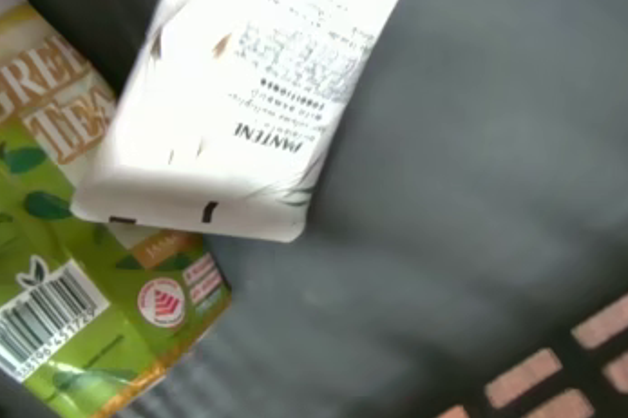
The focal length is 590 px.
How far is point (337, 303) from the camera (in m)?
0.22
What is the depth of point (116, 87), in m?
0.19
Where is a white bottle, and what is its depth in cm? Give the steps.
Pixel: (277, 4)
Edge pixels: (150, 33), (341, 112)
Size in pixels = √((341 - 150)² + (112 - 33)²) = 207 px
Actual size ≈ 5.3 cm
Distance from the camera = focal length × actual size / size in pixels = 590 × 5.3 / 207 = 15.1 cm
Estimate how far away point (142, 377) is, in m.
0.16
